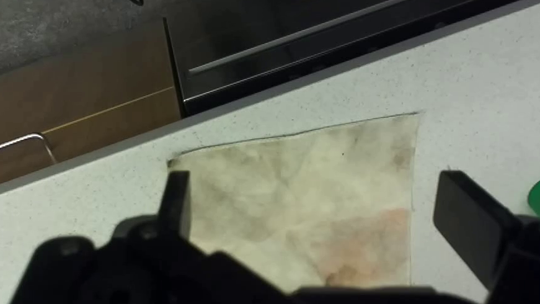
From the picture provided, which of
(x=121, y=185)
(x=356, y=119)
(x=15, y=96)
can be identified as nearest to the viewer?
(x=121, y=185)

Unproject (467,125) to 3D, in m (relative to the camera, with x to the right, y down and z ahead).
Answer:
(0.229, -0.032, 0.556)

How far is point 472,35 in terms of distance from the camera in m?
0.500

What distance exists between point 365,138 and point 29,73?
845 mm

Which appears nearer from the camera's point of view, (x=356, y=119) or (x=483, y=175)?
(x=356, y=119)

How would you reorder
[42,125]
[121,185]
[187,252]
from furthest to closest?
[42,125] → [121,185] → [187,252]

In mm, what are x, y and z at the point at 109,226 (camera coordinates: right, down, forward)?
(-183, 85, 509)

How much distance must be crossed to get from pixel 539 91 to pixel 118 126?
0.502 meters

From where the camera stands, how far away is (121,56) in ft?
2.952

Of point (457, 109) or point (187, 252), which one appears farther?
point (457, 109)

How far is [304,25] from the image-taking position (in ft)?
2.136

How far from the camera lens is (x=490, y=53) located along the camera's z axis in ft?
1.692

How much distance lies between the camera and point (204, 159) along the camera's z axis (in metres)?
0.495

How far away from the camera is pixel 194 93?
530 millimetres

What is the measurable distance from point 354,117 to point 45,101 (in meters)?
0.547

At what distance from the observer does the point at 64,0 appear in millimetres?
1184

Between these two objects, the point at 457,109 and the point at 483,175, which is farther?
the point at 483,175

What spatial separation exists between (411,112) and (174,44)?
0.445 m

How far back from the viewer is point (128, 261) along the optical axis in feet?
0.360

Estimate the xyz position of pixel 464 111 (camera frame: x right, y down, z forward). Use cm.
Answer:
(22.2, -4.7, 54.7)

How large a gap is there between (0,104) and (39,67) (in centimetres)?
24.4

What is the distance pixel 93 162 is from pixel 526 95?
0.494 metres

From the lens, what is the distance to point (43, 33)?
3.966 ft
